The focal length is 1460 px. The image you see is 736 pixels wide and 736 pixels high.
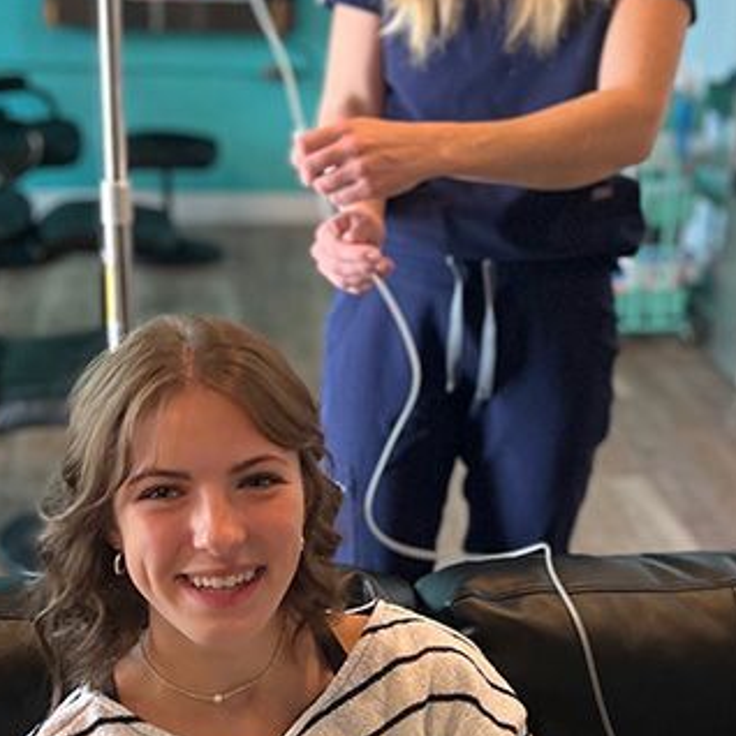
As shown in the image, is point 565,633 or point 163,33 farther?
point 163,33

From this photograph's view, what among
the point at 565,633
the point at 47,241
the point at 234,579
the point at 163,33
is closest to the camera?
the point at 234,579

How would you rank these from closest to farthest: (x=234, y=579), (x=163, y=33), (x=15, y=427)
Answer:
(x=234, y=579)
(x=15, y=427)
(x=163, y=33)

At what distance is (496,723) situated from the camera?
109 centimetres

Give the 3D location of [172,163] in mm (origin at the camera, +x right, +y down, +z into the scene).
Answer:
(-623, -654, 4695)

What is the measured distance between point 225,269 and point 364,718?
3.78 metres

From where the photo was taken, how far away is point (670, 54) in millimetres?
1444

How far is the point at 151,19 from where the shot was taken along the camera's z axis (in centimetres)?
501

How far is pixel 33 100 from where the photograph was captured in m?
5.22

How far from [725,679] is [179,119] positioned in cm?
427

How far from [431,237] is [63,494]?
0.56 metres

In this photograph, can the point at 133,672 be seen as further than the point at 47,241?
No

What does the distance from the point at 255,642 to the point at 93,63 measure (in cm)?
435

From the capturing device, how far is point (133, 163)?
15.3 feet

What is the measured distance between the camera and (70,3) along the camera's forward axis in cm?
497

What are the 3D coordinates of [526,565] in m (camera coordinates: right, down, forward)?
(0.15, 0.18, 1.33)

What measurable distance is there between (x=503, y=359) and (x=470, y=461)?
5.2 inches

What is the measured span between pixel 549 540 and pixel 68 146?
11.0 ft

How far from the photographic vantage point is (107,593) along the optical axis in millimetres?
1074

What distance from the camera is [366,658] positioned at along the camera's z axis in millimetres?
1075

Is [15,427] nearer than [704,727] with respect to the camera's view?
No

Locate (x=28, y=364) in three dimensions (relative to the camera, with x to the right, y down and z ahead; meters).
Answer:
(-0.65, -0.01, 2.83)

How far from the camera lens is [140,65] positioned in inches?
203
